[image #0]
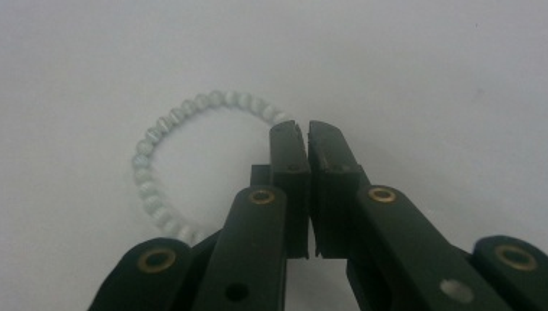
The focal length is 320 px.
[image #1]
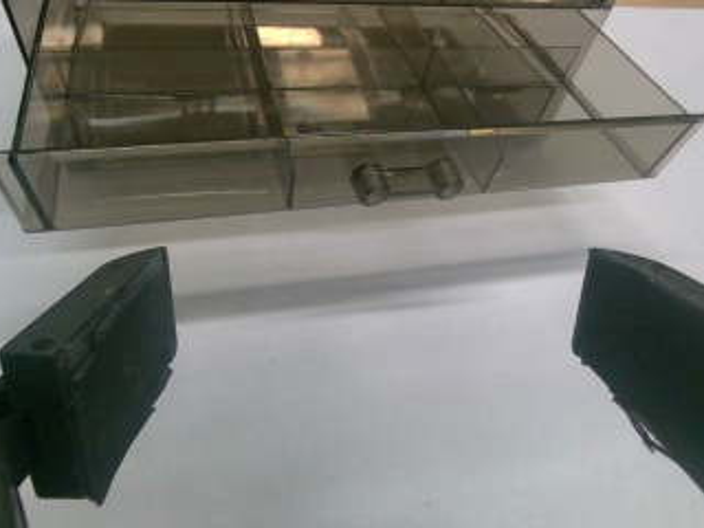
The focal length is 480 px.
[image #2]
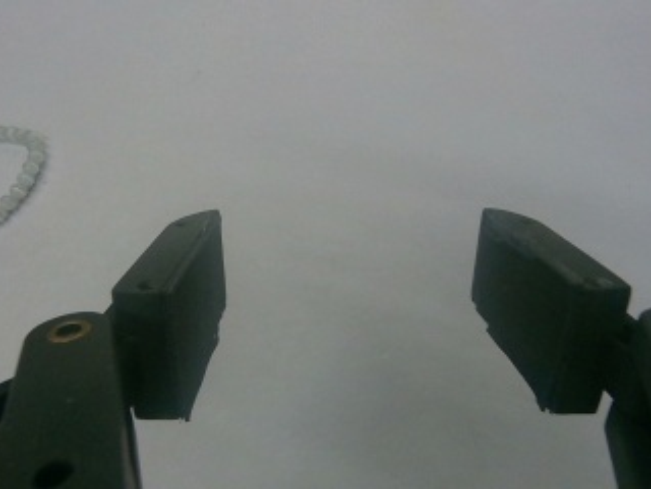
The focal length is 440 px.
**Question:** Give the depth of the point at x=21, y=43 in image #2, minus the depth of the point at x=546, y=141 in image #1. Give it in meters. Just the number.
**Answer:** 0.061

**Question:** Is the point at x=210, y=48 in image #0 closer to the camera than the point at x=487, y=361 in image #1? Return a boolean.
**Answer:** True

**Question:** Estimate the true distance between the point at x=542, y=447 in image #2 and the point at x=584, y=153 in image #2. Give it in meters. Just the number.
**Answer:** 0.117

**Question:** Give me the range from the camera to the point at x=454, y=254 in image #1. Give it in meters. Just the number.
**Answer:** 0.203

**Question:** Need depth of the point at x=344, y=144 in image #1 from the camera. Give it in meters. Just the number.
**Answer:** 0.142

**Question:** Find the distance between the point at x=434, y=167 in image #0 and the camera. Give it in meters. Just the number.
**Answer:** 0.114

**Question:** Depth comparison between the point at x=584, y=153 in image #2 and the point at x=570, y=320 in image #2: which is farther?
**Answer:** point at x=584, y=153 in image #2

